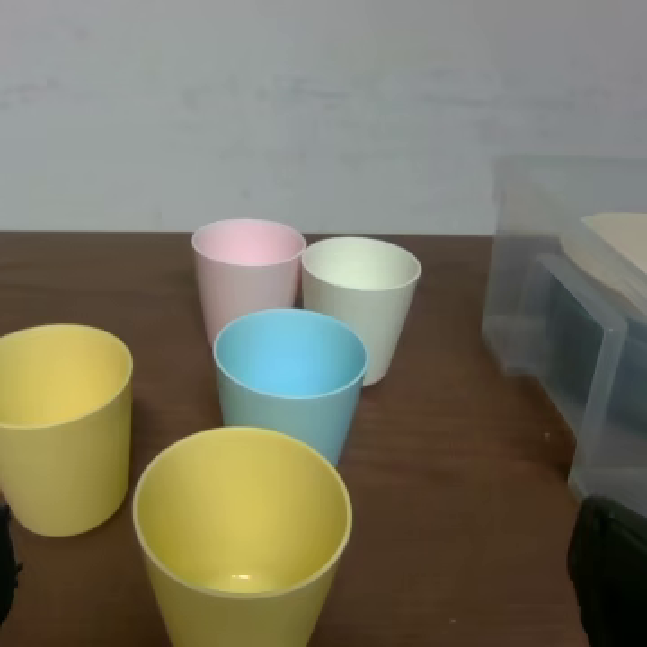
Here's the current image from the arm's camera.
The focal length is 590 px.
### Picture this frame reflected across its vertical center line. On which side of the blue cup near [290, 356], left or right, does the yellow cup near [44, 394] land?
right

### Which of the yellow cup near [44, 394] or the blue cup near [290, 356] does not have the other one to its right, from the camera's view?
the blue cup

